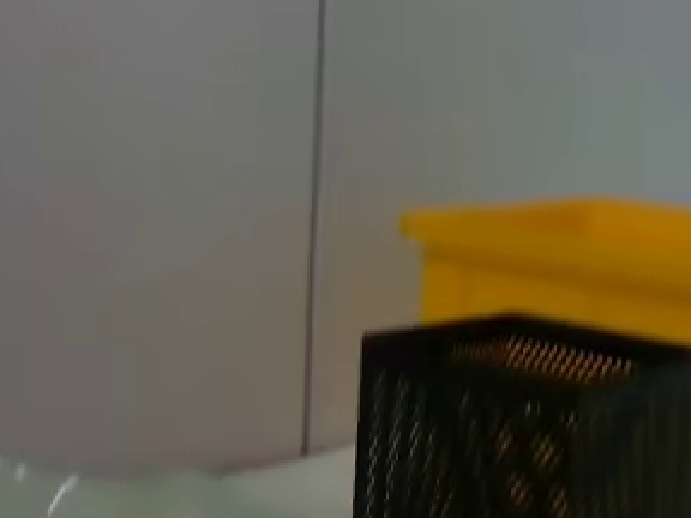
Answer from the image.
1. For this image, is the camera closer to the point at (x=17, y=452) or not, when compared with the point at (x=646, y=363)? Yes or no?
No
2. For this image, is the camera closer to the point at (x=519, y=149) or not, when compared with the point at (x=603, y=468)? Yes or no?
No
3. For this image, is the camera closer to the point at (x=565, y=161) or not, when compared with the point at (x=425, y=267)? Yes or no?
No
